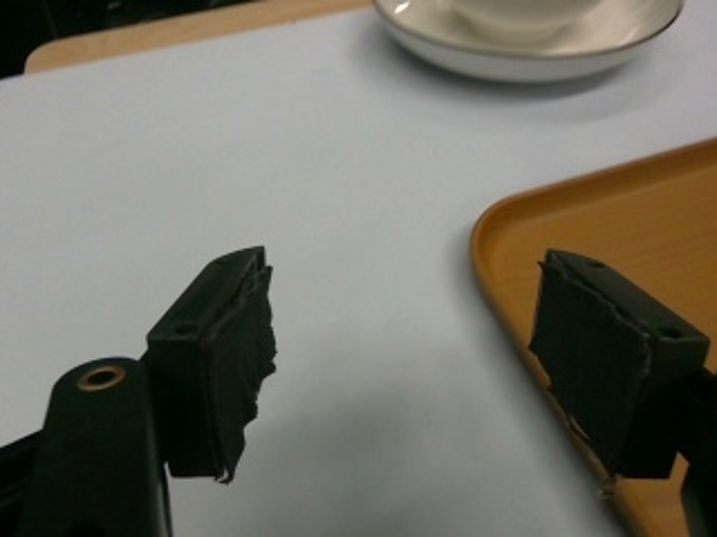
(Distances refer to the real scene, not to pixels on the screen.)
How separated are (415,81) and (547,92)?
3.01 inches

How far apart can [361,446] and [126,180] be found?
182mm

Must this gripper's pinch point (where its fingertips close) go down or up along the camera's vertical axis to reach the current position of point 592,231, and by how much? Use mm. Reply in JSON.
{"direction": "up", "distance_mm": 23}

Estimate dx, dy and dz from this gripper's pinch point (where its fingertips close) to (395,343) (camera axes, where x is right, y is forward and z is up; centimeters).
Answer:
(0.4, 6.6, -2.0)

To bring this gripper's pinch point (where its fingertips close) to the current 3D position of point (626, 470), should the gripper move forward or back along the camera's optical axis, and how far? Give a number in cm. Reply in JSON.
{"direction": "back", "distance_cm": 3.7}

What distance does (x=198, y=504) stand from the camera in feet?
0.481

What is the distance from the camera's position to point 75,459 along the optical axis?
0.181 ft

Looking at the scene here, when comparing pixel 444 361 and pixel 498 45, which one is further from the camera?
pixel 498 45

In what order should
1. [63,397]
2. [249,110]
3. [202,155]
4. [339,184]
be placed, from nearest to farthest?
[63,397] → [339,184] → [202,155] → [249,110]

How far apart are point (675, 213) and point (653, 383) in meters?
0.172

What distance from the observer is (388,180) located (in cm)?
23.7

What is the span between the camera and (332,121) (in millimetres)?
270

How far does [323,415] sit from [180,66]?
26.2 centimetres

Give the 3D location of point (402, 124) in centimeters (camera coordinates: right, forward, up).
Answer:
(2.4, 26.6, 7.9)

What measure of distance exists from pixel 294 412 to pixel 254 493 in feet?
0.091

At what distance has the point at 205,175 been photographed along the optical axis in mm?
246

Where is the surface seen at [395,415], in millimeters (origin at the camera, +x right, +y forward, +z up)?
(12, 162, -49)

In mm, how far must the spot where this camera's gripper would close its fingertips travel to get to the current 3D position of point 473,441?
69

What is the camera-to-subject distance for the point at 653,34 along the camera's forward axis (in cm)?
25.0

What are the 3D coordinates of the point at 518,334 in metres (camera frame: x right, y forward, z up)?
(0.055, 0.166, -0.023)

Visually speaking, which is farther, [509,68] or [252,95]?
[252,95]

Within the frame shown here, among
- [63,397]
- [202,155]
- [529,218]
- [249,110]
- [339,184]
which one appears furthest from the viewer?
[249,110]

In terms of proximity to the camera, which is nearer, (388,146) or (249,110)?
(388,146)

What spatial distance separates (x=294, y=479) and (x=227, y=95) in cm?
23.1

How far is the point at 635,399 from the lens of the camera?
74 millimetres

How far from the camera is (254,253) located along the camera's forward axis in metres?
0.102

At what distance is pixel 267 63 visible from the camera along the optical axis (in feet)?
1.031
